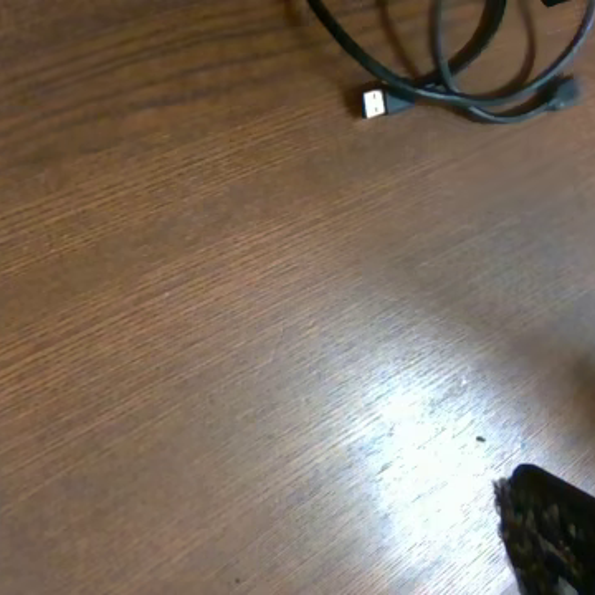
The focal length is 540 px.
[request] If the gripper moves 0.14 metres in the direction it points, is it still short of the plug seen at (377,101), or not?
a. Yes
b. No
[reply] a. Yes
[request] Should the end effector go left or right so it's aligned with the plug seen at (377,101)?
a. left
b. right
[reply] b. right
